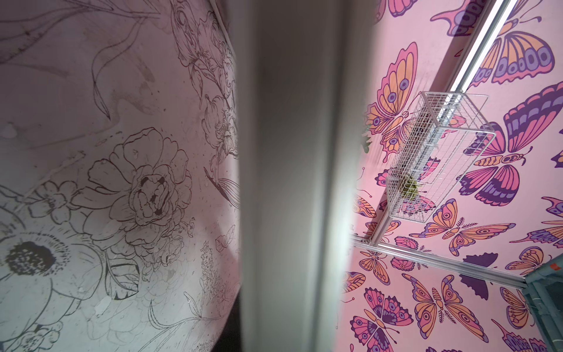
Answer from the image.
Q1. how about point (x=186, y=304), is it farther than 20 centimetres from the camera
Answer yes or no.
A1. Yes

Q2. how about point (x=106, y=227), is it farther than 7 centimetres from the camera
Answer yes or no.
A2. Yes

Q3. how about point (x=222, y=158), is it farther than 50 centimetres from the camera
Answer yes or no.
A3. No

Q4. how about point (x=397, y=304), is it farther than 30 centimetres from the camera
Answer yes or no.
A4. Yes

